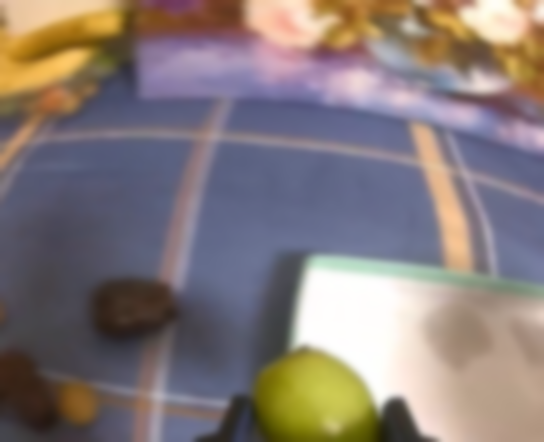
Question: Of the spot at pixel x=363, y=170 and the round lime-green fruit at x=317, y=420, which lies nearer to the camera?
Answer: the round lime-green fruit at x=317, y=420

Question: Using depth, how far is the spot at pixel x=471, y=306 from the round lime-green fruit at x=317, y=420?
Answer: about 8.0 inches

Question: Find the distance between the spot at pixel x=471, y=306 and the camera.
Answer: about 9.5 inches

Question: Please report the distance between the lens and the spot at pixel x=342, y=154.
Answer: about 13.0 inches

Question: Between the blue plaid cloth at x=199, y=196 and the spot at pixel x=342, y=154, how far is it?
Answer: about 5.2 inches

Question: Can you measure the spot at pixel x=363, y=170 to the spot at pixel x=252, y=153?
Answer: about 3.8 inches

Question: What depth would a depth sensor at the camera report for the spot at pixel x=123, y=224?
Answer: about 10.7 inches

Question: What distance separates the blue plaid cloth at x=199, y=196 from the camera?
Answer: about 11.4 inches

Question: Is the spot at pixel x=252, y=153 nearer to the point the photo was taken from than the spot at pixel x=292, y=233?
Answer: nope

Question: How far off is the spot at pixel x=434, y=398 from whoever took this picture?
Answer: about 7.8 inches

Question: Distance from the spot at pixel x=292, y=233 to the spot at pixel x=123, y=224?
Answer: about 5.1 inches

